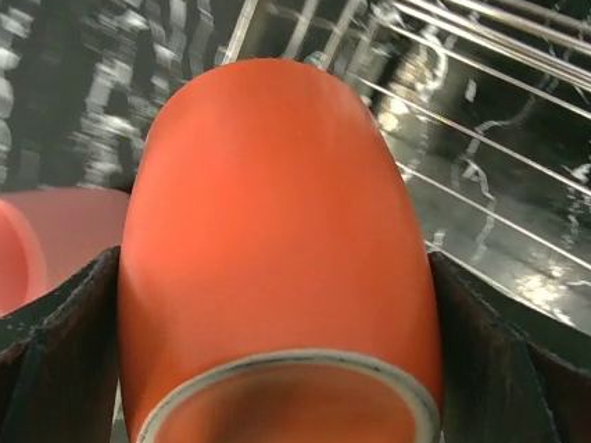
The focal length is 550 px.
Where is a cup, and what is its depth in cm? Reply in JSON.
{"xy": [279, 328], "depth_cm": 8.9}
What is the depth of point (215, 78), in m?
0.153
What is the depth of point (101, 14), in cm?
39.7
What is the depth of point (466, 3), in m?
0.277
